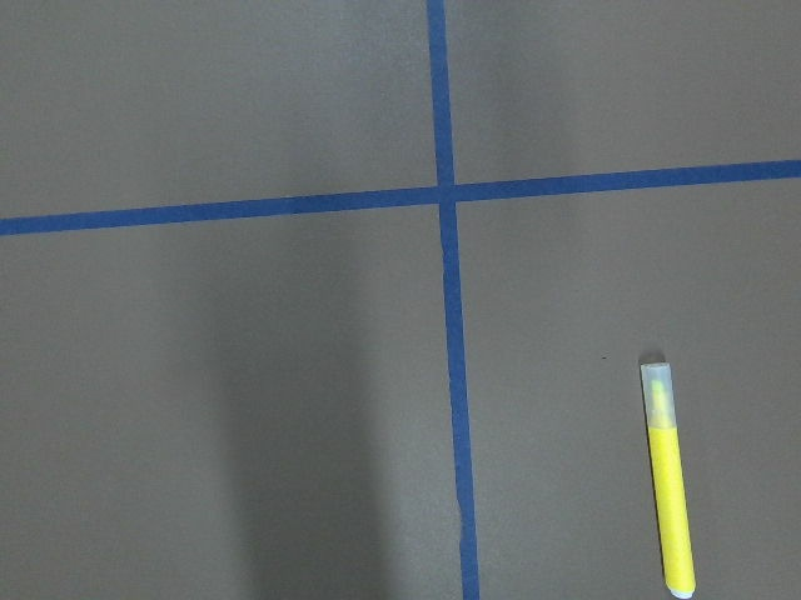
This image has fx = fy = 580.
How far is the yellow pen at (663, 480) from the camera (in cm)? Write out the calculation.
True size ~ 1.8 cm
Edge pixels: (652, 482), (684, 479)
Apparent size = sqrt((684 - 652)**2 + (482 - 479)**2) = 32 px
Distance from the camera = focal length * true size / apparent size = 580 * 1.8 / 32 = 32.6 cm
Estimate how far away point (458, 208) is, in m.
0.34
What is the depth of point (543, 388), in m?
0.34
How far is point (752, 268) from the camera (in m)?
0.33
